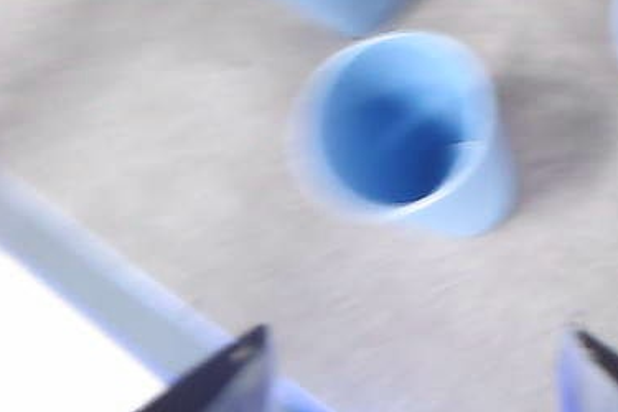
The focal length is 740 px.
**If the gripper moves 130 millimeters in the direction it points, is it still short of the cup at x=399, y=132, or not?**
Yes

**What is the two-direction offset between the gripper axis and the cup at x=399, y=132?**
9 millimeters to the left, then 34 millimeters down

